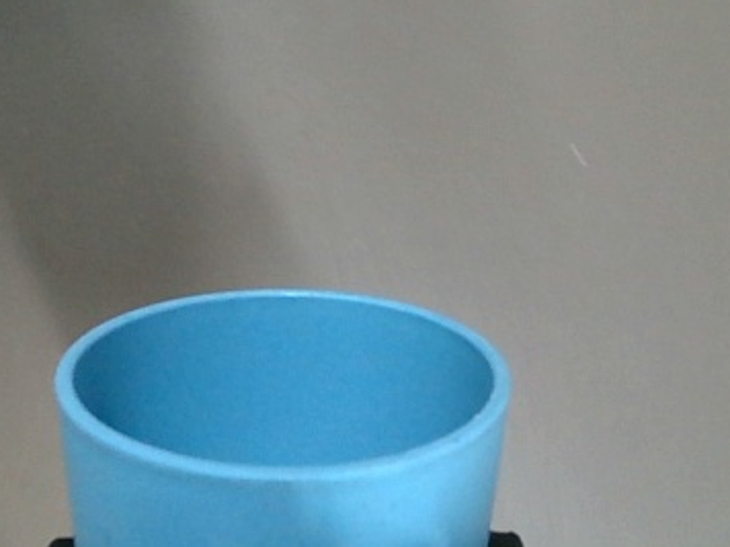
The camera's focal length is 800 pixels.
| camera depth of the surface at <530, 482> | 33.7 centimeters |
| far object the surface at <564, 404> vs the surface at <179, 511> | the surface at <564, 404> |
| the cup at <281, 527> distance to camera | 11.0 centimeters |
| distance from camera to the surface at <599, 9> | 33.2 centimeters |
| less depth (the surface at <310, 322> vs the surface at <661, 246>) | the surface at <310, 322> |
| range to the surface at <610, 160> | 33.6 centimeters |
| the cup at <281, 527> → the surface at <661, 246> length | 27.1 centimeters |
